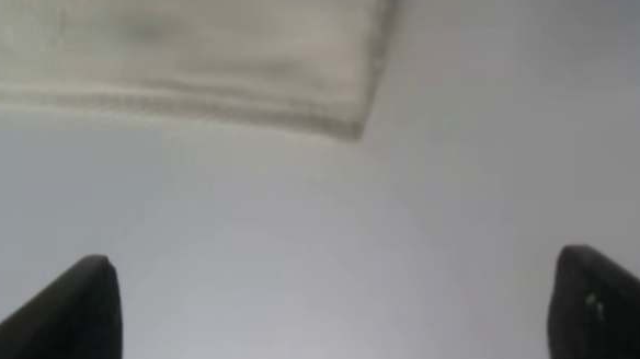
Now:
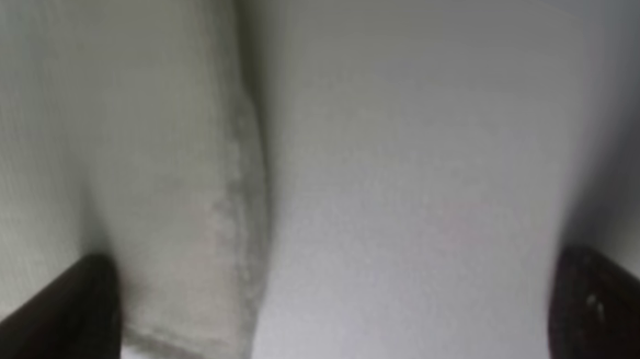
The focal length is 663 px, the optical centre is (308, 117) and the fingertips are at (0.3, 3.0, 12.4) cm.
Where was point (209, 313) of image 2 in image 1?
[348, 78]
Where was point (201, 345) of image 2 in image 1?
[335, 110]
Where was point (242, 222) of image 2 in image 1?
out of view
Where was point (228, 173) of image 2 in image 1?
out of view
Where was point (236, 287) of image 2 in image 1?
[369, 55]
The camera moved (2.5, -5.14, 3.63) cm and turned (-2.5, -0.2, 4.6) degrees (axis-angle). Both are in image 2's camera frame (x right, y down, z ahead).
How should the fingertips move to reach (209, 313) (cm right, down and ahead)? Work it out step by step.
Same point in image 1: (348, 78)
Lens distortion: small
With the camera's turn undone = (348, 78) rotated by (2.5, 0.2, -4.6) degrees = (346, 46)
Parallax in y = 46 - 313 = -267 px
Pixels from centre = 46 - 117 = -71 px
Depth = (focal length * move down - pixels from centre * move ahead) / parallax = (663 * (-5.14) - (-71) * 3.63) / (-267) = (-3407.82 - (-257.73)) / (-267) = -3150.09 / (-267) = 11.8 cm
Right of the camera = (x - centre x) * depth / focal length = (209 - 308) * 11.8 / 663 = -1.8 cm
Down from the camera = (y - centre y) * depth / focal length = (313 - 117) * 11.8 / 663 = 3.5 cm
Offset = (right, down, depth) - fingertips = (-1.8, 3.5, 11.8) - (0.3, 3.0, 12.4) = (-2.1, 0.5, -0.6) cm
Is that point where the fingertips would close? maybe
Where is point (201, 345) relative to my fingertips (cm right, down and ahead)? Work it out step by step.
Same point in image 1: (335, 110)
Lens distortion: small
With the camera's turn undone = (335, 110) rotated by (2.5, 0.2, -4.6) degrees = (336, 79)
Parallax in y = 79 - 345 = -266 px
Pixels from centre = 79 - 117 = -38 px
Depth = (focal length * move down - pixels from centre * move ahead) / parallax = (663 * (-5.14) - (-38) * 3.63) / (-266) = (-3407.82 - (-137.94)) / (-266) = -3269.88 / (-266) = 12.3 cm
Right of the camera = (x - centre x) * depth / focal length = (201 - 308) * 12.3 / 663 = -2.0 cm
Down from the camera = (y - centre y) * depth / focal length = (345 - 117) * 12.3 / 663 = 4.2 cm
Offset = (right, down, depth) - fingertips = (-2.0, 4.2, 12.3) - (0.3, 3.0, 12.4) = (-2.3, 1.2, -0.1) cm
Is that point where the fingertips would close? maybe
